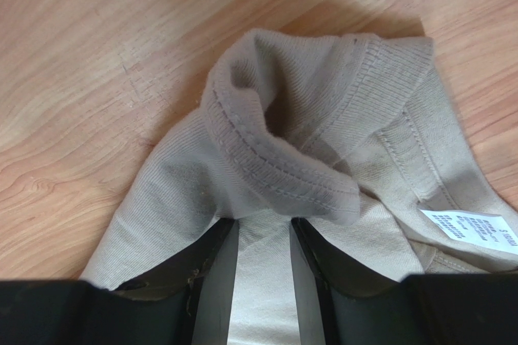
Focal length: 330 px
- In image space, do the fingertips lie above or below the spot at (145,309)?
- Above
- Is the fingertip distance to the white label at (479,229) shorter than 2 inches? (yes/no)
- No
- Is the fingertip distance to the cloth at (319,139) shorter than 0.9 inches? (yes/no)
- No
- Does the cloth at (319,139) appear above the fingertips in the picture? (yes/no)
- Yes
